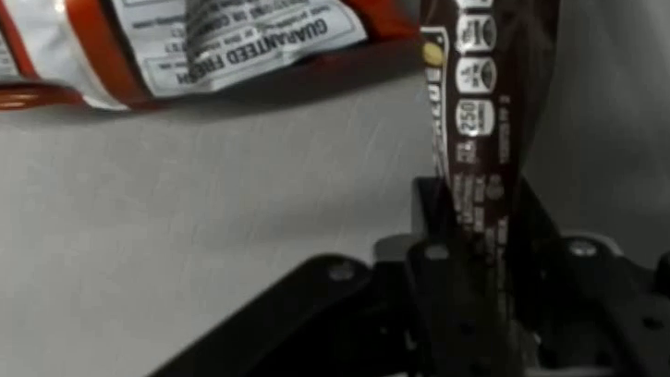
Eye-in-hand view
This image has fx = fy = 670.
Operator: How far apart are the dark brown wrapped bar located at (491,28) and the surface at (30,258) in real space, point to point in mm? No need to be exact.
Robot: roughly 170 millimeters
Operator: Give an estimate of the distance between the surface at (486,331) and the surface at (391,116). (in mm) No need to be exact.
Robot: roughly 106 millimeters
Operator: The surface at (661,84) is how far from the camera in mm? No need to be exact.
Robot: roughly 175 millimeters
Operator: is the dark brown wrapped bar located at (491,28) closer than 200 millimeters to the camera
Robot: yes
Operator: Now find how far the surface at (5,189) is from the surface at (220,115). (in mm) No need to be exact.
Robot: roughly 76 millimeters
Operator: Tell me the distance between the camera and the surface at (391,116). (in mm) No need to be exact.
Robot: roughly 193 millimeters
